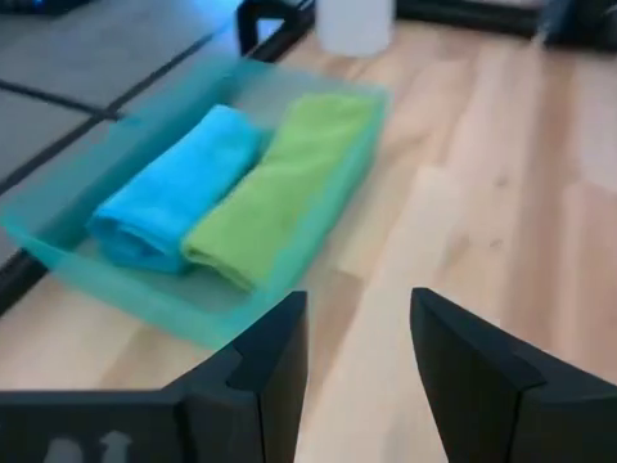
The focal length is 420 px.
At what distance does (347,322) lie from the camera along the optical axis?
0.286 meters

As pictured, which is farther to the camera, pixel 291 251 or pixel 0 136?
pixel 0 136

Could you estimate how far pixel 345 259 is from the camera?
0.323 metres

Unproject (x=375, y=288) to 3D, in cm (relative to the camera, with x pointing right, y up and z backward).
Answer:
(5.0, -4.2, -30.3)

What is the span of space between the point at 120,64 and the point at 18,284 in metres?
2.432

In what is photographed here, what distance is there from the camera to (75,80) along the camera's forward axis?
88.57 inches

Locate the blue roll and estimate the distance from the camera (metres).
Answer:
[181, 190], 0.316 metres

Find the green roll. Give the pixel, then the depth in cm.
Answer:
(283, 187), 31.6 cm

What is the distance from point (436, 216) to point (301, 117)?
146 mm

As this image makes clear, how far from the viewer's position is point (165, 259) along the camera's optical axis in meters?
0.301

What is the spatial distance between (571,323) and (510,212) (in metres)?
0.107

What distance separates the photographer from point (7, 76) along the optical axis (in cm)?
230.2

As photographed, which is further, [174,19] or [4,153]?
[174,19]

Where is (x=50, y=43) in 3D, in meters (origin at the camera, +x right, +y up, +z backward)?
(-1.585, 1.159, -2.586)

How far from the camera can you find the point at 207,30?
264.0 centimetres

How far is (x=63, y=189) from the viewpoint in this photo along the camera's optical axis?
0.299m

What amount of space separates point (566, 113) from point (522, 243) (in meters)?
0.217

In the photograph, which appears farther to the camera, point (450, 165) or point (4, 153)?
point (4, 153)

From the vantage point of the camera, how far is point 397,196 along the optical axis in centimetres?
36.9
